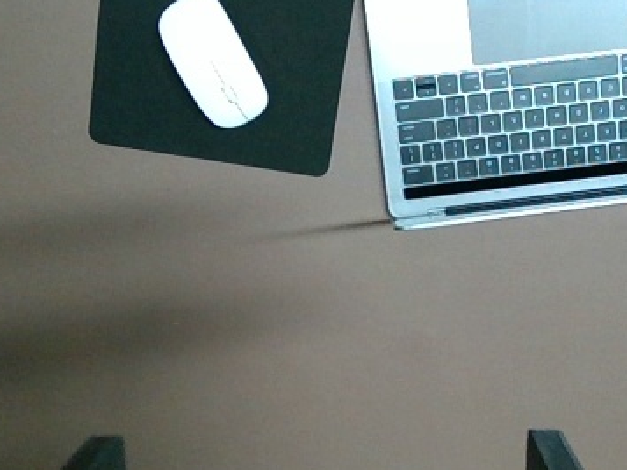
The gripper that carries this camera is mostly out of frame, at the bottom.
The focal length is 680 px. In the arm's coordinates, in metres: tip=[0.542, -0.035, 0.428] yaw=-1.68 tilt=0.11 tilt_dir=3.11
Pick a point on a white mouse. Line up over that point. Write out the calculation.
White mouse: at (201, 39)
Where the gripper would land: (356, 165)
Gap right in the picture: about -0.122 m
Gap up in the picture: about 0.108 m
Picture right, in the arm's axes = (cos(yaw), sin(yaw)) = (cos(-1.68), sin(-1.68)) = (-0.109, -0.994)
Picture up, in the arm's axes = (-sin(yaw), cos(yaw)) = (0.994, -0.109)
Move = gap right * picture right + gap up * picture up = -0.122 * (-0.109, -0.994) + 0.108 * (0.994, -0.109) = (0.121, 0.109) m
Goal = tip + move = (0.542, -0.035) + (0.121, 0.109) = (0.663, 0.074) m
Length of the move = sqrt(0.121^2 + 0.109^2) = 0.163 m
Lined up before moving (within 0.02 m)? 0.163 >= 0.02, so no
